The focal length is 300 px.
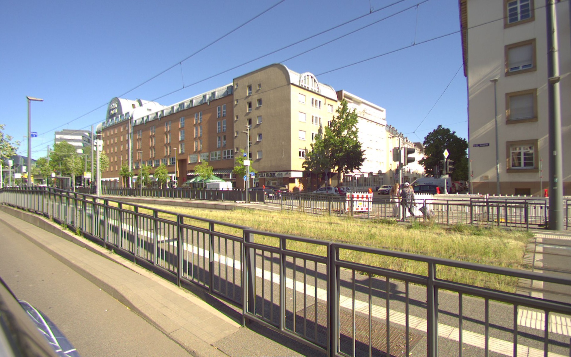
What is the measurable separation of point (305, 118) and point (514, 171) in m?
29.9

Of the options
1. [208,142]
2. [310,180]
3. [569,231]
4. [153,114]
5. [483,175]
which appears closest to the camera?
[569,231]

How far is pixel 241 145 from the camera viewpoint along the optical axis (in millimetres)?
50165

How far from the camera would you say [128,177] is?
71.0 meters

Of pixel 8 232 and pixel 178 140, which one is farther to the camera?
pixel 178 140

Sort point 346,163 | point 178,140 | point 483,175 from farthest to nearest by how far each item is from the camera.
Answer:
1. point 178,140
2. point 346,163
3. point 483,175

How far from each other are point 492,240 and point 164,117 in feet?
234

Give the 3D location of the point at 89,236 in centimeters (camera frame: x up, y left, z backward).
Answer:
(-134, 451, -699)

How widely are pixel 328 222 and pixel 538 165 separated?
52.1ft

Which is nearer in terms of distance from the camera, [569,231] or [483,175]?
[569,231]

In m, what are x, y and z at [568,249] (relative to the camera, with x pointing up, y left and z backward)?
(-1.56, -6.42, -6.63)

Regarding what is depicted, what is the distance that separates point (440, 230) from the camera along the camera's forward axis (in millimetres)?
9596

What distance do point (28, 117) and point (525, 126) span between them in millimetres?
27228

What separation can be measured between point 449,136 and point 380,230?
5179 cm

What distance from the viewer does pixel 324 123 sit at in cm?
4961

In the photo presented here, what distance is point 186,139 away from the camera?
2482 inches

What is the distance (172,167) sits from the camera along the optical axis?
2629 inches

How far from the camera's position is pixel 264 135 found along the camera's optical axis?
153 ft

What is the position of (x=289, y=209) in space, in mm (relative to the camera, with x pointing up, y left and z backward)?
(-1711, -456, -16335)

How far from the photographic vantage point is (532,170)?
18818 mm

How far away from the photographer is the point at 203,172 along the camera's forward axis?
46.9m

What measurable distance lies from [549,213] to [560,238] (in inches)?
170

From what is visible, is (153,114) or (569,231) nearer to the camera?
(569,231)
